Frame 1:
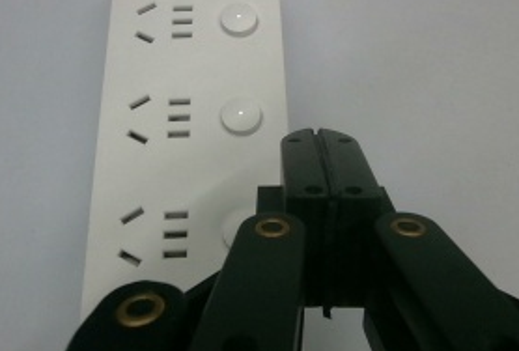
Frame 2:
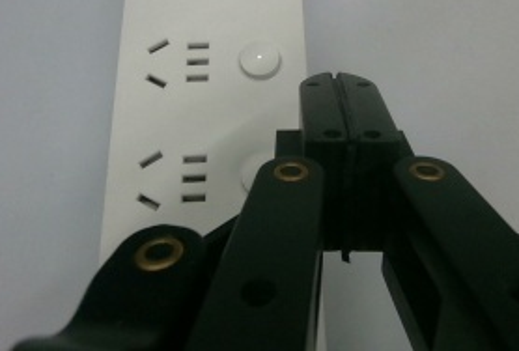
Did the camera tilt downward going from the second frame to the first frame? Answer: no
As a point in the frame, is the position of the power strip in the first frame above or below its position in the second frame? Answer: below
